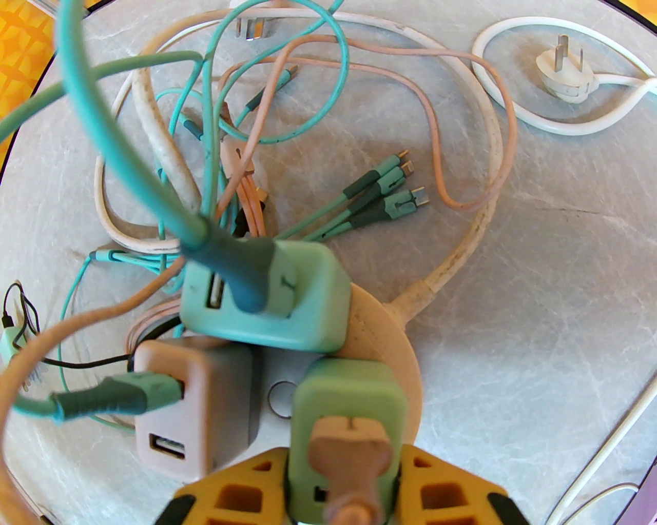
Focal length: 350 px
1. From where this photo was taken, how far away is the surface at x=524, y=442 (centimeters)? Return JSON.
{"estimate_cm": 14.1}
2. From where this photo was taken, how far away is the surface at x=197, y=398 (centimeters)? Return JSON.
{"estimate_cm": 7.7}
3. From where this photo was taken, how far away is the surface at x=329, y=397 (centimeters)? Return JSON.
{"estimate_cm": 7.0}
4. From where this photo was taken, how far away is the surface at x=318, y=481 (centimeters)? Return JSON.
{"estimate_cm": 6.7}
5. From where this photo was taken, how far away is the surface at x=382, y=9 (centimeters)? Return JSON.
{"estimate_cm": 16.9}
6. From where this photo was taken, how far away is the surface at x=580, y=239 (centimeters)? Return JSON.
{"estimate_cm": 14.0}
